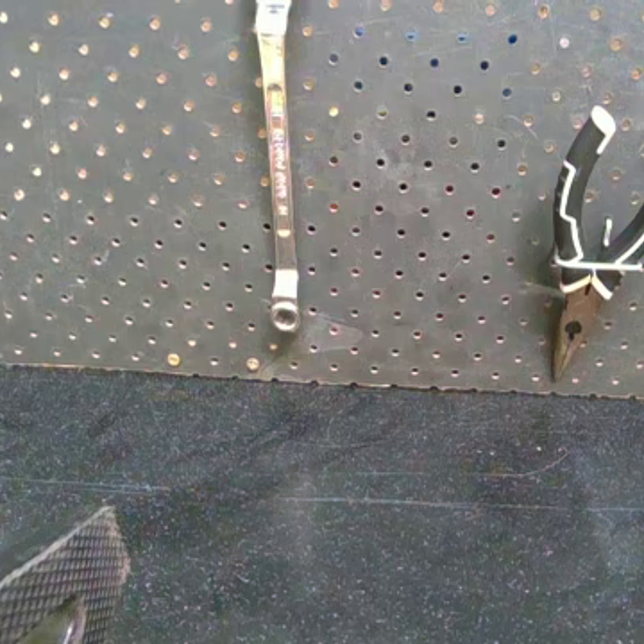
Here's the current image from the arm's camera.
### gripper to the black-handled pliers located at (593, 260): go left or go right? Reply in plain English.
The answer is right.

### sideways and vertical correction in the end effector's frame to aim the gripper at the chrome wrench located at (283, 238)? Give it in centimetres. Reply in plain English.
The gripper should go 7.6 cm left and 3.2 cm down.

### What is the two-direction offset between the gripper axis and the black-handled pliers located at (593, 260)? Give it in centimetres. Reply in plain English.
Shift 10.2 cm right and 4.3 cm down.

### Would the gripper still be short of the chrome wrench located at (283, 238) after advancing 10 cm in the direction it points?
yes

